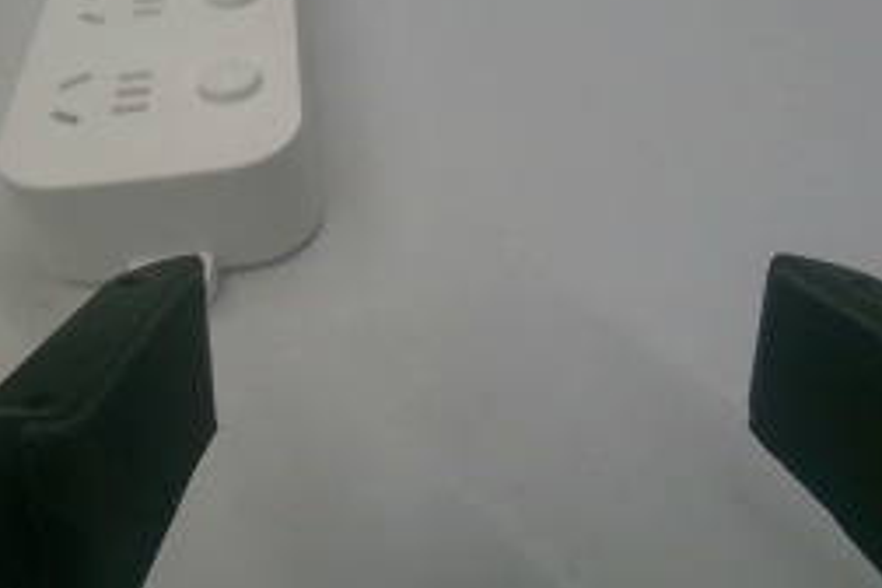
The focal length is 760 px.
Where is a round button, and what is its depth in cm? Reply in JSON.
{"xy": [232, 78], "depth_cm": 17.5}
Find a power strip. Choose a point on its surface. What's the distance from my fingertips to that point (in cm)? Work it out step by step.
Where the fingertips would meet: at (458, 296), depth ≈ 11.2 cm
Power strip: at (155, 159), depth ≈ 15.9 cm
Forward = object depth - fingertip depth = 15.9 - 11.2 = 4.7 cm
Right of the fingertips ≈ -5.9 cm
Down from the fingertips ≈ -2.6 cm
Distance = √(forward² + right² + down²) = √(4.7² + (-5.9)² + (-2.6)²) = 8.0 cm
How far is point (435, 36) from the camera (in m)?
0.246
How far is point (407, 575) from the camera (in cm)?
13.1
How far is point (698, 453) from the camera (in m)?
0.147
